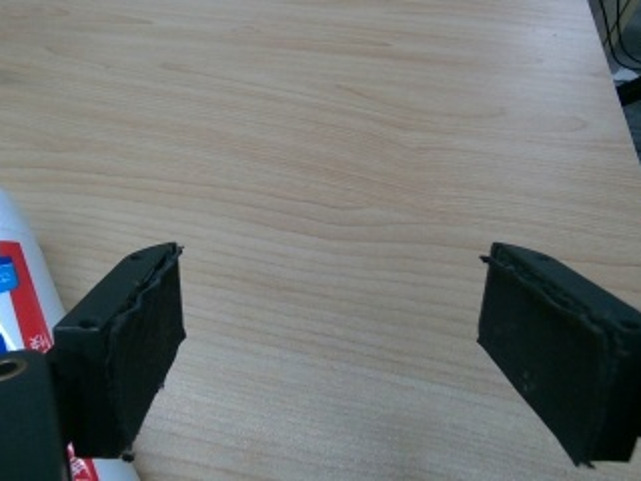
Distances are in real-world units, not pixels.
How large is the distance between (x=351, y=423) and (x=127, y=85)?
9.34 inches

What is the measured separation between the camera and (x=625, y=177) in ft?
0.719

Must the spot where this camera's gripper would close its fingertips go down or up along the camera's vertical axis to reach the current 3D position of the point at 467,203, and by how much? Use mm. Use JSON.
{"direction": "up", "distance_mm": 24}

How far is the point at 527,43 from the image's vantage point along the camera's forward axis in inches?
11.76

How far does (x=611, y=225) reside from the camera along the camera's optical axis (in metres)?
0.200

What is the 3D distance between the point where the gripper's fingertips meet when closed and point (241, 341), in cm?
6.5

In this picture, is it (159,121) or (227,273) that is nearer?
(227,273)

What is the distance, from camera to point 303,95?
25.8cm

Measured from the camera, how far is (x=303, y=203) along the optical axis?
20.4cm

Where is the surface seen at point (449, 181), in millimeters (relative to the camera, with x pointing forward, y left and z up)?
(215, -62, 29)

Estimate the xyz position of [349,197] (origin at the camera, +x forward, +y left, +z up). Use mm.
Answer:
(207, -13, 20)

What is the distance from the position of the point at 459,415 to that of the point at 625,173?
6.15 inches

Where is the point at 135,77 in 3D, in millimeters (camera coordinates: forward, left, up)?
(269, 118, 104)

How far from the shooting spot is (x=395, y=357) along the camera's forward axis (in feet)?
0.521

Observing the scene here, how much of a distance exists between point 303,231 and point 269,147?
0.197 ft

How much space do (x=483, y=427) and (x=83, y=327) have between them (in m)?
0.130

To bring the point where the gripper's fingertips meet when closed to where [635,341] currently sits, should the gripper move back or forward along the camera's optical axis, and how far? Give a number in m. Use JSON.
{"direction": "back", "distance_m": 0.049}

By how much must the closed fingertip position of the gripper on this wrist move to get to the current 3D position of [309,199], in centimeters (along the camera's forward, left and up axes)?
(9.3, 0.7, 2.6)

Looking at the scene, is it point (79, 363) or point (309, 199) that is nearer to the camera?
point (79, 363)

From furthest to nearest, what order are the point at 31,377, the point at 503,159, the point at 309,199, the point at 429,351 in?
the point at 503,159, the point at 309,199, the point at 429,351, the point at 31,377

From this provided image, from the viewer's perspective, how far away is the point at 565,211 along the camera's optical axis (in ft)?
0.670

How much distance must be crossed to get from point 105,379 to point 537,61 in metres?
0.310

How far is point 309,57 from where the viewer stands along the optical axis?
28.5 cm

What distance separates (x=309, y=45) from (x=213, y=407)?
243 mm

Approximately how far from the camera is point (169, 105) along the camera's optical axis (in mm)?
251

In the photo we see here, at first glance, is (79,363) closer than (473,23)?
Yes

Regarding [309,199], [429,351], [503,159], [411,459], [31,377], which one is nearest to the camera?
[31,377]
